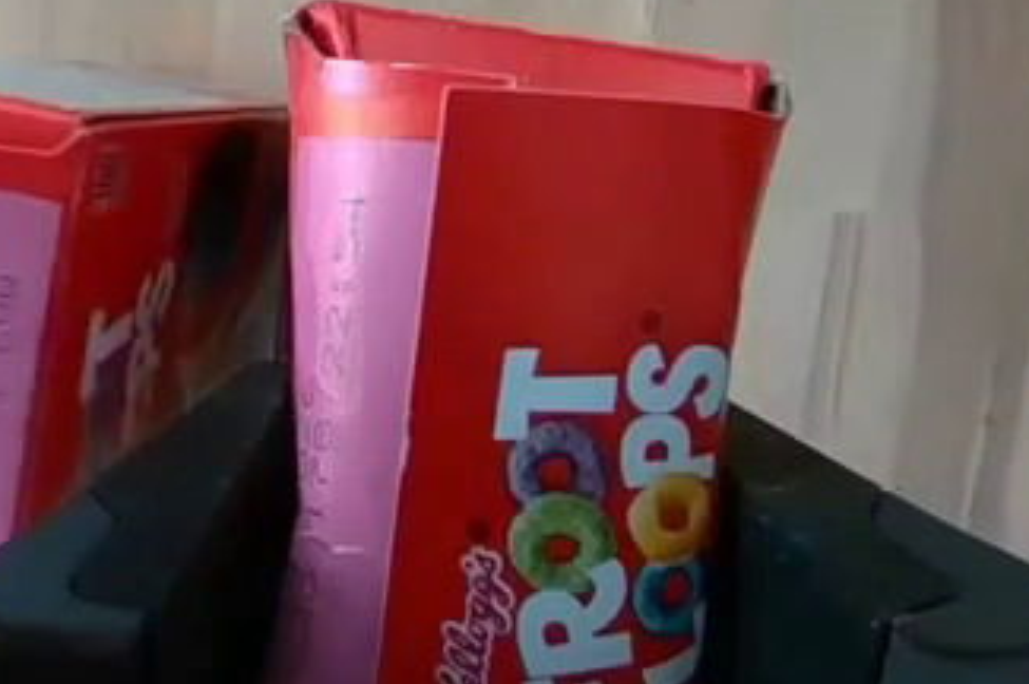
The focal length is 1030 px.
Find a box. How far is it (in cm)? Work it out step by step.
Pixel: (530, 166)
Opposite edges: (297, 396), (721, 413)
Size in pixels = sqrt((721 - 297)**2 + (413 - 396)**2) = 424 px
Real size ~ 3.1 cm
Distance from the camera = focal length * real size / size in pixels = 1030 * 3.1 / 424 = 7.5 cm
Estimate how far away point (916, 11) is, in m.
0.329
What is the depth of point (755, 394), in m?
0.353
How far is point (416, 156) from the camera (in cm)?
7.1
